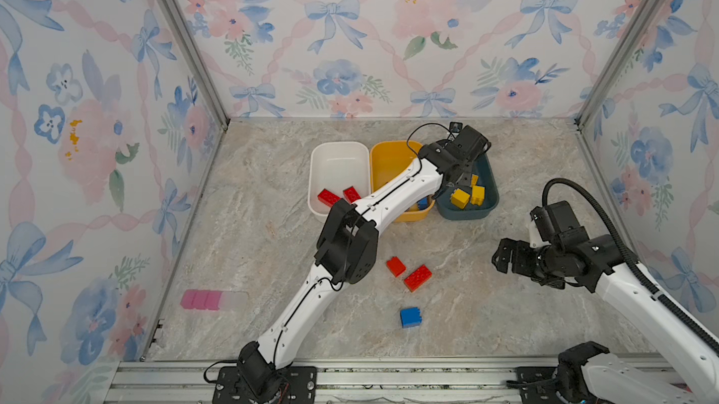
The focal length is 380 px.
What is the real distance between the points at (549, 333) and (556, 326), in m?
0.024
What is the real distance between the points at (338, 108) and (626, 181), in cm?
88.2
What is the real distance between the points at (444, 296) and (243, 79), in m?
0.843
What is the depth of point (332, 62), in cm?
110.1
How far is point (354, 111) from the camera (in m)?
1.250
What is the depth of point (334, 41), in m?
1.050
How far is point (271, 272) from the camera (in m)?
0.910
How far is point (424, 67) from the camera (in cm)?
112.1
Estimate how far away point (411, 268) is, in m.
0.916
